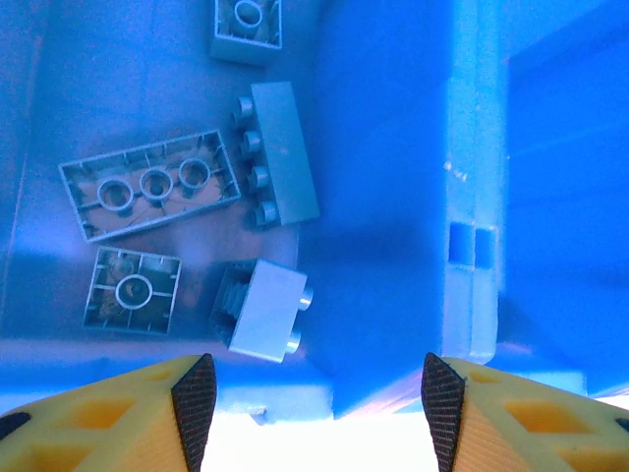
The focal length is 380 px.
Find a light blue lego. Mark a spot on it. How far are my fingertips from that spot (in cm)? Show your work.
Where the fingertips would meet: pixel (319, 376), depth ≈ 9.3 cm
Light blue lego: pixel (248, 25), depth ≈ 17.7 cm
Forward = object depth − fingertip depth = 17.7 − 9.3 = 8.4 cm
Right of the fingertips ≈ -3.2 cm
Down from the fingertips ≈ -13.2 cm
Total distance = √(forward² + right² + down²) = √(8.4² + (-3.2)² + (-13.2)²) = 16.0 cm
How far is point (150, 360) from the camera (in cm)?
15.9
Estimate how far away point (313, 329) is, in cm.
17.3
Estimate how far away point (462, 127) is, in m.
0.108
